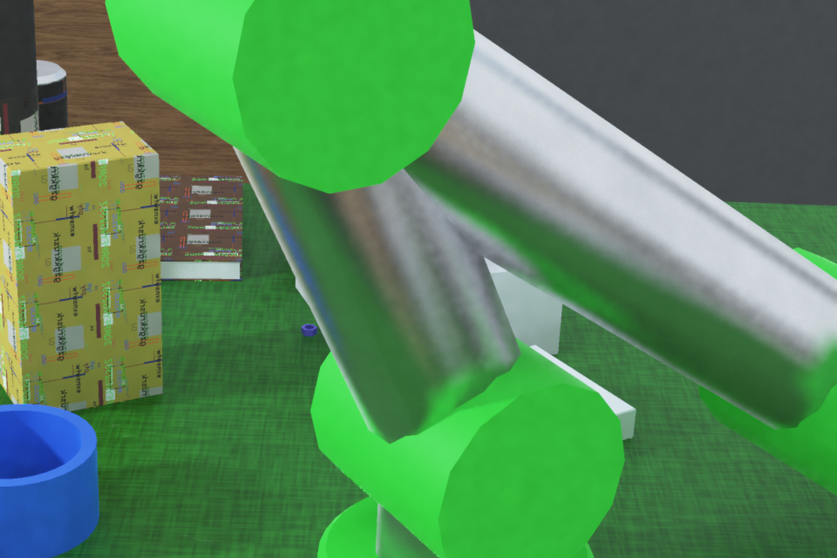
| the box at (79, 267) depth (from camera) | 40.1 inches |
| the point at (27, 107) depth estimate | 45.0 inches |
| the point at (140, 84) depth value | 97.0 inches |
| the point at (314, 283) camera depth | 29.1 inches |
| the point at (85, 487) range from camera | 35.8 inches |
